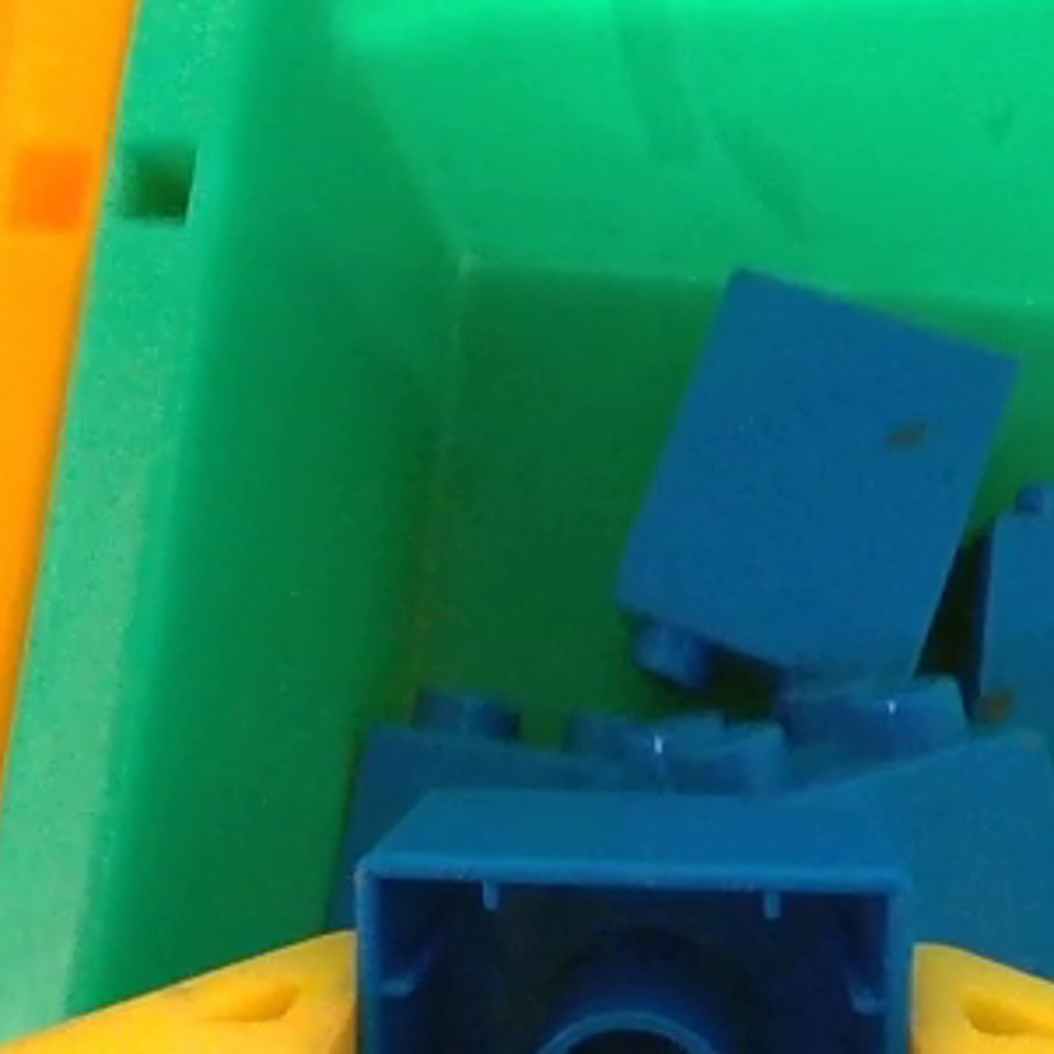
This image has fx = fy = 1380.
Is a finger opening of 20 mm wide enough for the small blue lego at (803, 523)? no
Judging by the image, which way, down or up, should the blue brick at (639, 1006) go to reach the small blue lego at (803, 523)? up
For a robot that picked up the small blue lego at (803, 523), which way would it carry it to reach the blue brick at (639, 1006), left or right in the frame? left
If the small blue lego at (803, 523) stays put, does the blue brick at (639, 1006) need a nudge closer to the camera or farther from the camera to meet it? farther
